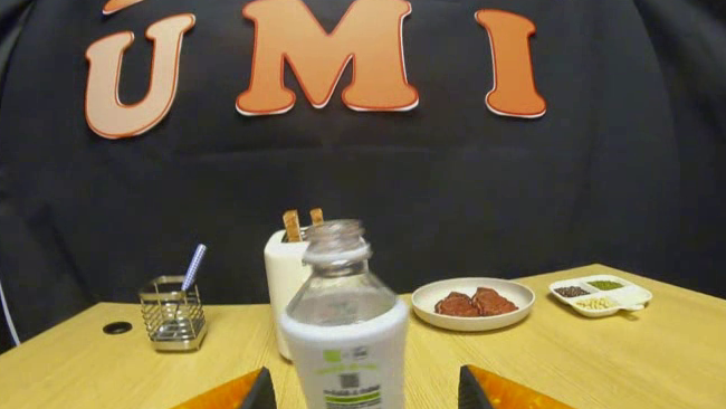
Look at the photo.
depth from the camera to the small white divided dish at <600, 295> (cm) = 47.2
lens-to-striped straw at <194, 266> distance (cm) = 48.7
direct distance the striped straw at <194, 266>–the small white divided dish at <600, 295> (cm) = 62.1
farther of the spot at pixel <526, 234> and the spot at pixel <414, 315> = spot at pixel <526, 234>
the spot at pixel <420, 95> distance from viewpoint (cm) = 65.9
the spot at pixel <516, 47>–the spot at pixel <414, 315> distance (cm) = 66.2
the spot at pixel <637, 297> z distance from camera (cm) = 43.4
